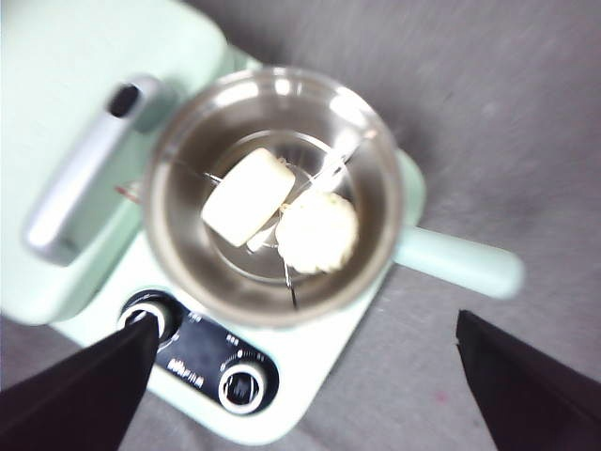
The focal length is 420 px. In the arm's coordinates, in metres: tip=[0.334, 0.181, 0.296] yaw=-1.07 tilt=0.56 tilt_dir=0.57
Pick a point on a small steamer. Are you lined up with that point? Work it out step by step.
Small steamer: pixel (273, 193)
Spot straight below the gripper: (317, 316)
Error right in the picture ≈ -0.027 m
Error up in the picture ≈ 0.074 m
Picture right, in the arm's axes = (cos(yaw), sin(yaw)) = (cos(-1.07), sin(-1.07)) = (0.480, -0.877)
Picture up, in the arm's axes = (-sin(yaw), cos(yaw)) = (0.877, 0.480)
Move = error right * picture right + error up * picture up = -0.027 * (0.480, -0.877) + 0.074 * (0.877, 0.480) = (0.052, 0.059) m
New position = tip + move = (0.334, 0.181) + (0.052, 0.059) = (0.386, 0.240) m
Length of the move = sqrt(0.052^2 + 0.059^2) = 0.079 m
Lined up (within 0.02 m)? 0.079 >= 0.02, so no
